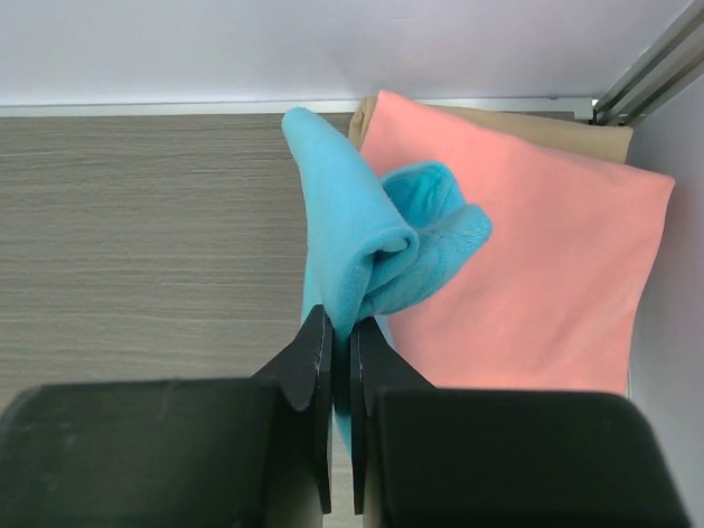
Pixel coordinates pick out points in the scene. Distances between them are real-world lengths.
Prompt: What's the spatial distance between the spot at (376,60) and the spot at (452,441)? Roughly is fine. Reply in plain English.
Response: It's about 374 mm.

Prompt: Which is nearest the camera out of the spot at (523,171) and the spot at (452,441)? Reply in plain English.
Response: The spot at (452,441) is the nearer one.

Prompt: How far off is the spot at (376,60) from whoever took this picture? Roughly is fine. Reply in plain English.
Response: The depth is 359 mm.

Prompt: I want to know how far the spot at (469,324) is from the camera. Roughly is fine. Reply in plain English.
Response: 340 mm.

